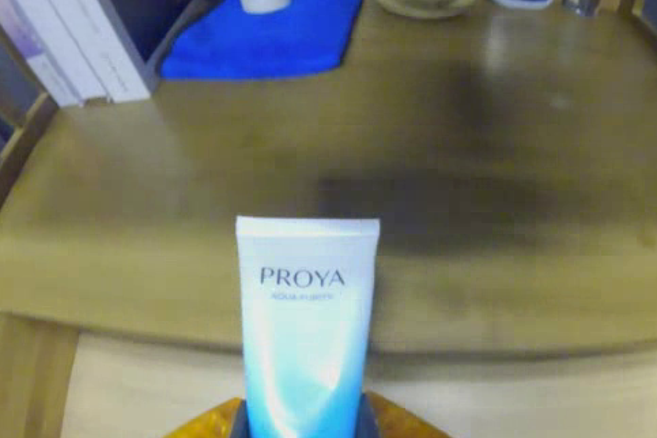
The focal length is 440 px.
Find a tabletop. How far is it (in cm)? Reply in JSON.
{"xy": [459, 184], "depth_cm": 22.0}
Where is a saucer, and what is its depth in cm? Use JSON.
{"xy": [416, 11], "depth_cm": 29.5}
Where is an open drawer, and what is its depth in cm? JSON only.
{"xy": [540, 415], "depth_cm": 25.1}
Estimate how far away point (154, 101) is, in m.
0.300
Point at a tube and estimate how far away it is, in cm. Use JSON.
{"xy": [306, 374], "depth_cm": 11.7}
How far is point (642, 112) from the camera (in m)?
0.229
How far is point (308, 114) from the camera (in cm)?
26.5
